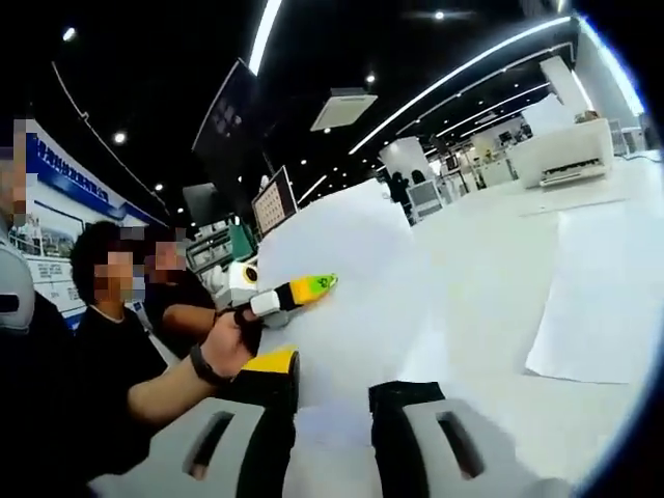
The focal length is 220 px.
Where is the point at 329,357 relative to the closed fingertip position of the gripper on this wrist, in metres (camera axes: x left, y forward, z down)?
(0.015, 0.063, 0.045)

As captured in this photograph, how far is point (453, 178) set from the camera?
10.024ft

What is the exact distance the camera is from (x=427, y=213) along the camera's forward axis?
111.25 inches

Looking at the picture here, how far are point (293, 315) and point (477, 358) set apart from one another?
0.633 ft

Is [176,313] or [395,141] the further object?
[395,141]

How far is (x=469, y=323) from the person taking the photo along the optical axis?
171mm

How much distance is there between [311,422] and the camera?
13.6 cm

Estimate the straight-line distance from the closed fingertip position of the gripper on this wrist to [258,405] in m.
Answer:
0.079

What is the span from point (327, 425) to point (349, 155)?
566.0cm

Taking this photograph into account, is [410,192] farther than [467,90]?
No

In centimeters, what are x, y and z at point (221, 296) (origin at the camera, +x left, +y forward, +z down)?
(15.0, 26.4, 5.9)

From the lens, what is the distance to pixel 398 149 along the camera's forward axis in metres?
5.108

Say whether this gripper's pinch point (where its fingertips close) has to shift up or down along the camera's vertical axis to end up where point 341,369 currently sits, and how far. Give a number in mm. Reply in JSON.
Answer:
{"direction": "down", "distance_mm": 51}

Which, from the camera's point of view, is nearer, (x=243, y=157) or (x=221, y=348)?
(x=221, y=348)

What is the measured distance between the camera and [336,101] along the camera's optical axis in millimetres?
2541

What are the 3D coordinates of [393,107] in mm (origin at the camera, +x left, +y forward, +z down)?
(-1245, 3649, -2961)

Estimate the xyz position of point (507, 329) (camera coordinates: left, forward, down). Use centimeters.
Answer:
(-14.6, 13.1, 6.5)

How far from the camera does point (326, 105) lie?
8.482ft

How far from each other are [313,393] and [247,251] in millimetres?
1476

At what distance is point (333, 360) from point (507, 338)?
0.513 feet

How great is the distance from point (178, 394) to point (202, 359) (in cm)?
8.1

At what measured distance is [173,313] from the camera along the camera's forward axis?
0.512 m

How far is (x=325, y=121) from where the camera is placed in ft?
10.003

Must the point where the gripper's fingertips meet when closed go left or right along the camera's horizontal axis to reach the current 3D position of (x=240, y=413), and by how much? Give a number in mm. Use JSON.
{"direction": "left", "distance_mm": 41}

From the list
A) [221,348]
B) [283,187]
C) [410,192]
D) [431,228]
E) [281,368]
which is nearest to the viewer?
[281,368]

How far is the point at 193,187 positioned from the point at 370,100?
2814mm

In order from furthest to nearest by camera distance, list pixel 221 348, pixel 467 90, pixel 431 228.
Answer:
pixel 467 90 > pixel 431 228 > pixel 221 348
